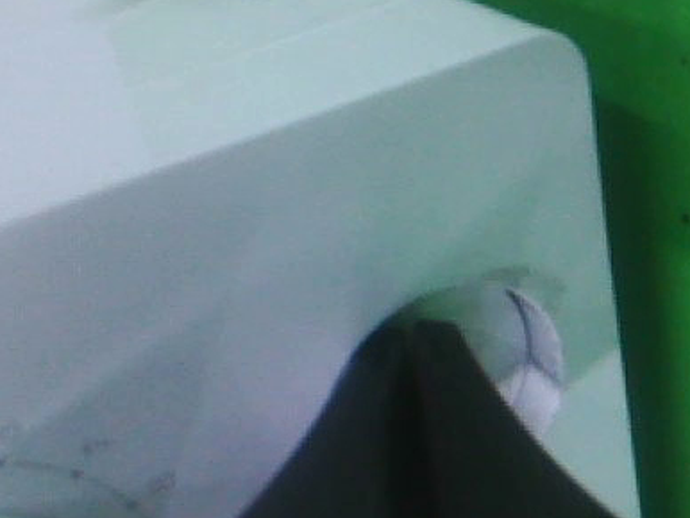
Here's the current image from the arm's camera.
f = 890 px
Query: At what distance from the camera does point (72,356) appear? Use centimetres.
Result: 9.8 cm
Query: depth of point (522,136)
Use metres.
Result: 0.107 m
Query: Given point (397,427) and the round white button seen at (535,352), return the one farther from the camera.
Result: the round white button seen at (535,352)
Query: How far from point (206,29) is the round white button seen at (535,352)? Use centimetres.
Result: 7.0 cm
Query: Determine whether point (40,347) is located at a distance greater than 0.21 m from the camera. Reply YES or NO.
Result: NO
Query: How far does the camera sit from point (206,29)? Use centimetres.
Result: 13.9 cm
